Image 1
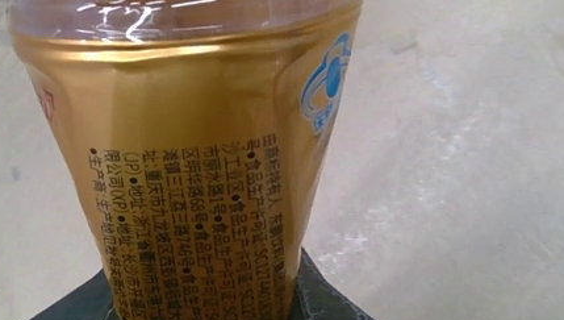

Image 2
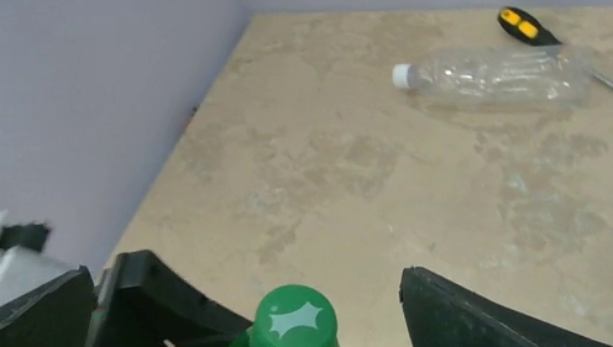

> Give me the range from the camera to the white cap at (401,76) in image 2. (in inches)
26.4 in
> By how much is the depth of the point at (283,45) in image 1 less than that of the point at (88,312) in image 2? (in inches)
2.4 in
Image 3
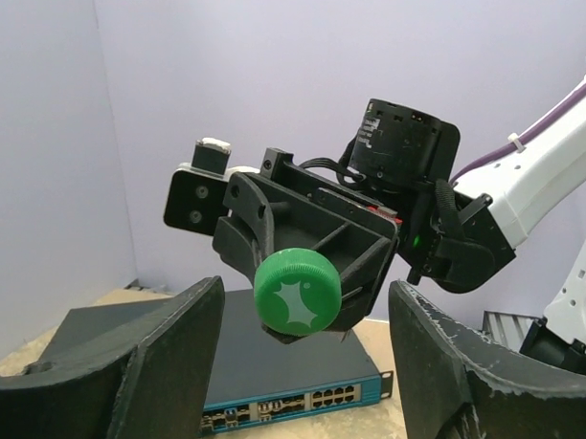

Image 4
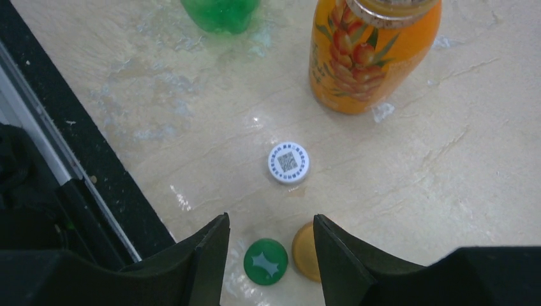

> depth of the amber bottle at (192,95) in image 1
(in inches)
2.9 in
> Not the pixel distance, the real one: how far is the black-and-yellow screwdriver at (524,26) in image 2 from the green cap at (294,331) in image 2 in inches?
22.1 in
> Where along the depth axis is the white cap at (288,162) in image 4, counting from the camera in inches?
7.6 in
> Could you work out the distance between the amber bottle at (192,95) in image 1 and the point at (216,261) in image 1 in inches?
1.0 in
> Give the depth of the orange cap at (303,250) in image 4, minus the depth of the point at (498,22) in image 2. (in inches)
-20.0 in
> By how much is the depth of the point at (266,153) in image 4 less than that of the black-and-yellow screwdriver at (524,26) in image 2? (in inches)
16.8 in
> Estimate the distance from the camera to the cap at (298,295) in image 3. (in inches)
5.6 in
